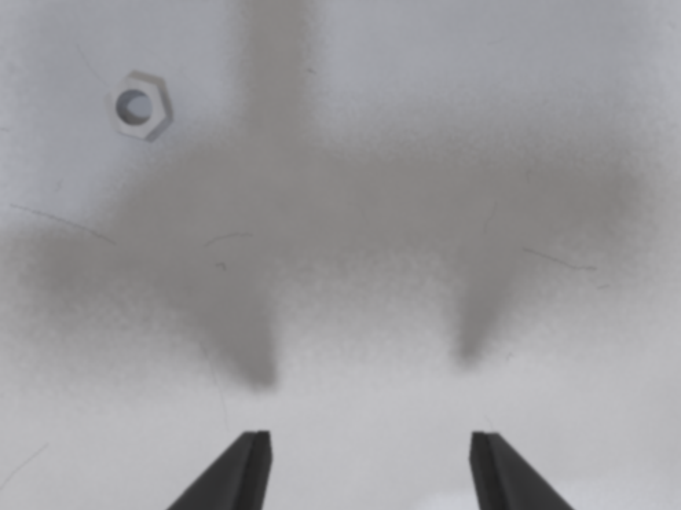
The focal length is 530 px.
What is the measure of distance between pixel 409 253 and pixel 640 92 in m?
0.056

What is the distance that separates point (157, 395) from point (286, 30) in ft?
0.241

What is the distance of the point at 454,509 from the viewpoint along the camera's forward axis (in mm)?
107

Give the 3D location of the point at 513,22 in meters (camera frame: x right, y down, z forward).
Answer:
(0.034, -0.045, 0.102)

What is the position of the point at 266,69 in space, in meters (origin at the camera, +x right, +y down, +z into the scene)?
(-0.014, -0.035, 0.101)

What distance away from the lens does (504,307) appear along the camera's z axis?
10.5cm

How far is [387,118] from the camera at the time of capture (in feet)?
0.335

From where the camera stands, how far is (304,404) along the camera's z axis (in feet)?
0.342

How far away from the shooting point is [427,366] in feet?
0.345

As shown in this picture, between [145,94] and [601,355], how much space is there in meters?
0.102

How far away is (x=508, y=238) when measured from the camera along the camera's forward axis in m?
0.104

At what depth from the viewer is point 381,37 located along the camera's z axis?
0.101m

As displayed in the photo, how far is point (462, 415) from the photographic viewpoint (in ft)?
0.347

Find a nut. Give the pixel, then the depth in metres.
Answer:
(120,109), 0.097 metres

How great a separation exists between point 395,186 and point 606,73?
48 mm
